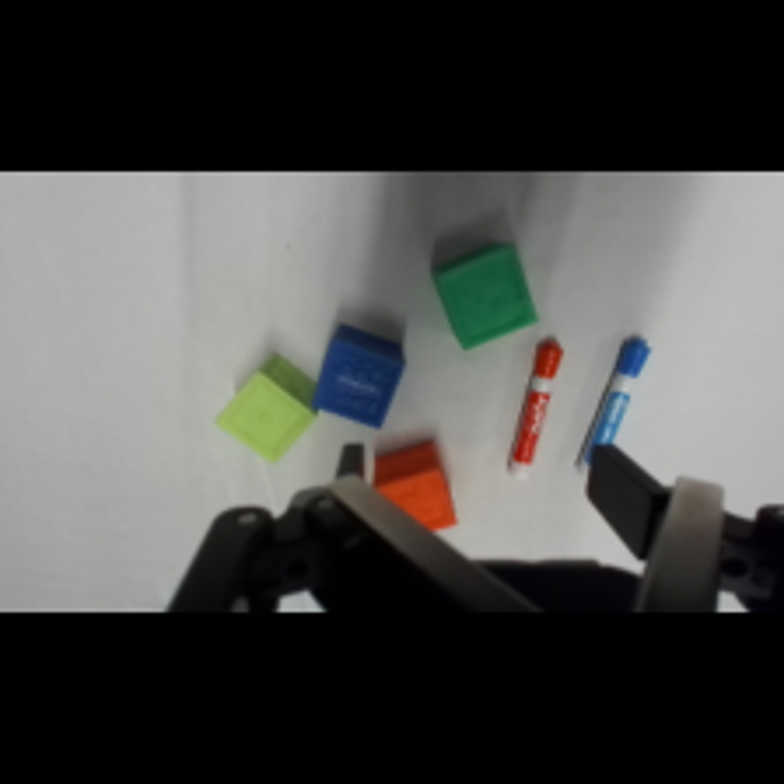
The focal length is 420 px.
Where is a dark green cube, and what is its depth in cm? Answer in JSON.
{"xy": [484, 295], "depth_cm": 29.4}
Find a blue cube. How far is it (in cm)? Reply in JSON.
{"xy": [362, 372], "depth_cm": 31.1}
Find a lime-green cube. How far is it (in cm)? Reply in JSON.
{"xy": [274, 411], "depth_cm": 32.0}
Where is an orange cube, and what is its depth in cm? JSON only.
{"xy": [414, 481], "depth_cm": 34.4}
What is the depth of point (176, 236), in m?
0.325
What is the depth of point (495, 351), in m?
0.359
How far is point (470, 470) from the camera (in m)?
0.397
